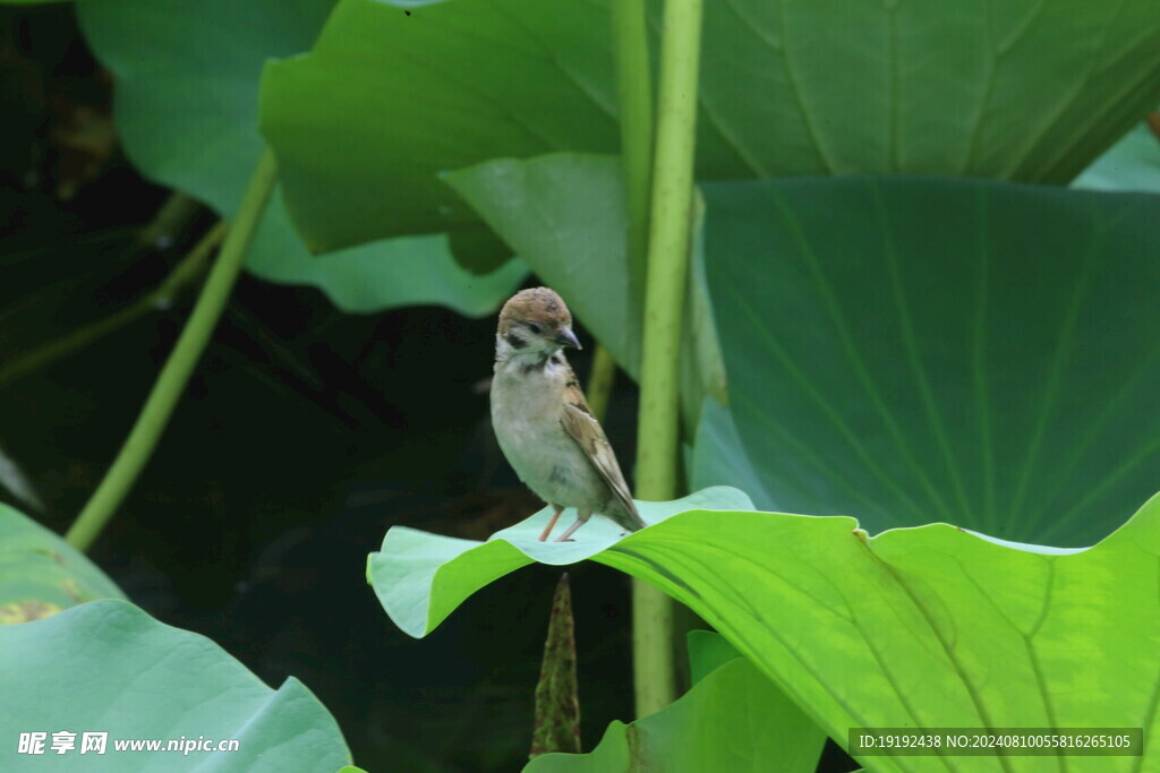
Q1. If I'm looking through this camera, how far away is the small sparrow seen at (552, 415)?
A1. 0.749 meters

